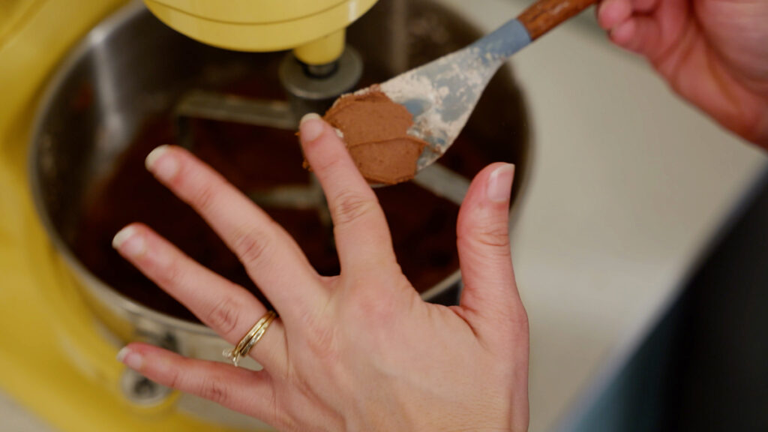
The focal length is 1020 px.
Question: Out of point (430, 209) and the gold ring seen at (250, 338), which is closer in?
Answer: The gold ring seen at (250, 338)

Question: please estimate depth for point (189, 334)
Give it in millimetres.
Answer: 319 mm

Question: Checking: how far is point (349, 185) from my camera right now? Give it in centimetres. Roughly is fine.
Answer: 29 cm

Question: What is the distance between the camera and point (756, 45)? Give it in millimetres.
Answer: 397 mm

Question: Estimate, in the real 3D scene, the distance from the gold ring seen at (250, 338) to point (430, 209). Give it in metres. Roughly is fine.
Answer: 0.09 m

